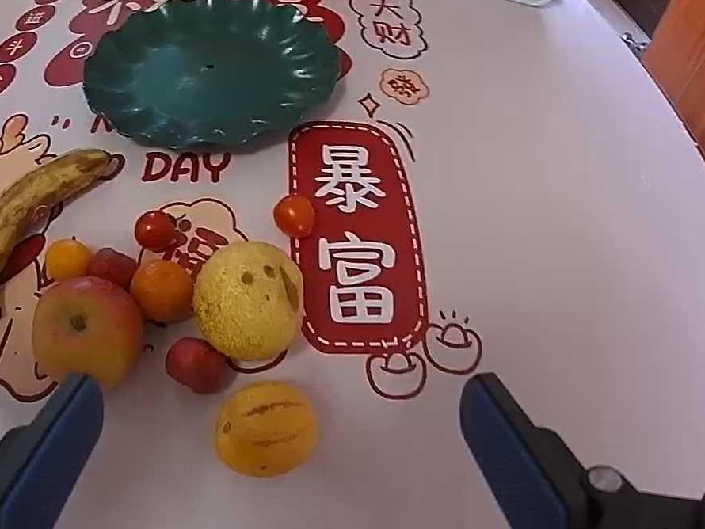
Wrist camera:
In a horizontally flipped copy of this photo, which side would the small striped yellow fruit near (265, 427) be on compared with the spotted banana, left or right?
left
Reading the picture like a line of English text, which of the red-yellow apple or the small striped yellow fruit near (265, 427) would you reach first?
the red-yellow apple
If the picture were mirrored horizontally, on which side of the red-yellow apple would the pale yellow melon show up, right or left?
left
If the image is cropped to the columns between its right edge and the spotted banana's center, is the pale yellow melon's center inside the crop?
yes
